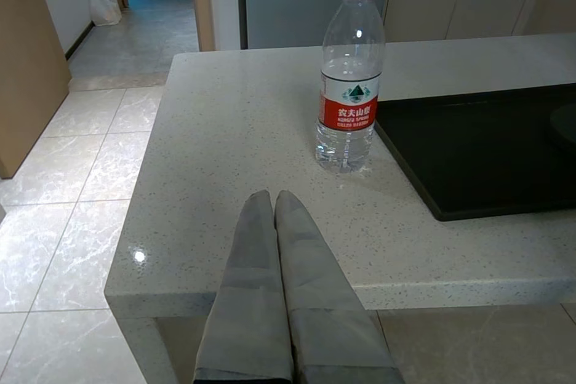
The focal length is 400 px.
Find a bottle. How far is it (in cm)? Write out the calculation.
Pixel: (354, 44)
Endpoints: (321, 83), (378, 87)
Apparent size = sqrt((378 - 321)^2 + (87 - 83)^2) = 57 px
Real size ≈ 6.1 cm
Distance = focal length * real size / apparent size = 400 * 6.1 / 57 = 42.8 cm
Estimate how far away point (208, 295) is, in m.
0.390
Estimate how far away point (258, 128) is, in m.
0.609
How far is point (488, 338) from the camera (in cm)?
119.2
